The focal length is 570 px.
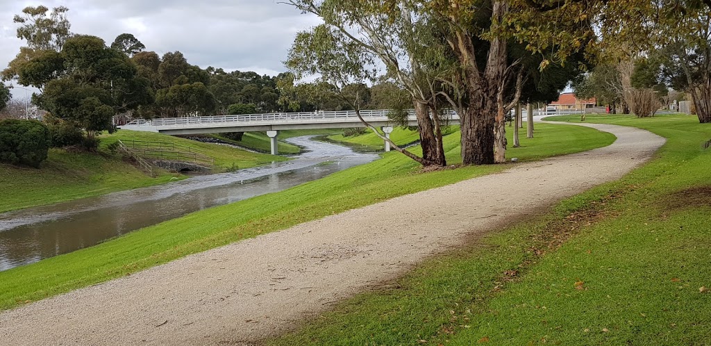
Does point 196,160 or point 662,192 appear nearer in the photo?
point 662,192

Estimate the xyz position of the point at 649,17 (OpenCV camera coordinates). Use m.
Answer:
(6.27, -3.32, 12.05)

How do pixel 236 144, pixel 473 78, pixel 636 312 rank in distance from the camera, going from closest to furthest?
pixel 636 312 < pixel 473 78 < pixel 236 144

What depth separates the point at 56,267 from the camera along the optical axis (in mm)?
16000

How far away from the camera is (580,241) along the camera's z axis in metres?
9.78

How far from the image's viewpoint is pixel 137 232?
2252cm

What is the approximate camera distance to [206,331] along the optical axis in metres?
6.81

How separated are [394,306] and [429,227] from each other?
495 centimetres

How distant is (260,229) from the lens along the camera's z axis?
14.3 meters

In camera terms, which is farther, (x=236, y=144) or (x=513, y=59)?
(x=236, y=144)

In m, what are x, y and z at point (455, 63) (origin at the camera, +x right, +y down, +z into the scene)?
(3.94, -4.33, 22.38)

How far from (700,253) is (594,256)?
1.41 m

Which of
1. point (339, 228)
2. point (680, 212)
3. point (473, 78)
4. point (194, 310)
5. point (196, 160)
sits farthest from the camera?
point (196, 160)

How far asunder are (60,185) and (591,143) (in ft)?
108

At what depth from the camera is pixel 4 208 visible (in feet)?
101

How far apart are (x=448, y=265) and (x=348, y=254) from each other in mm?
2061

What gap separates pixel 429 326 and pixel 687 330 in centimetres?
264

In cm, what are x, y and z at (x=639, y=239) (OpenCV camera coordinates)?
(471, 110, 937)

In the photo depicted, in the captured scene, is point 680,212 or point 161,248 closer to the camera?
point 680,212

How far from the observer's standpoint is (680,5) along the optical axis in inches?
426

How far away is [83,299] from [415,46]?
16.0 metres

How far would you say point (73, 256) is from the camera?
1814 centimetres

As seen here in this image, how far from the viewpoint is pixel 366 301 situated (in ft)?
24.6
